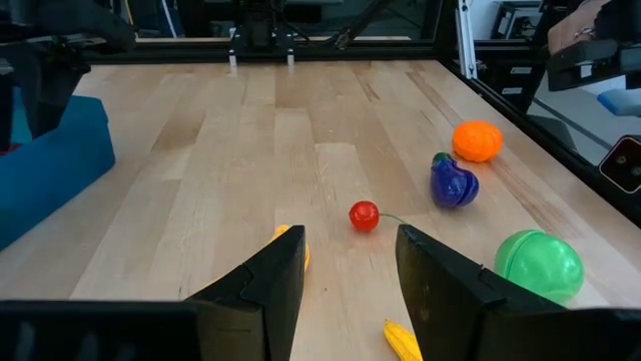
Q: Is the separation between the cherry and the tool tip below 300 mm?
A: Yes
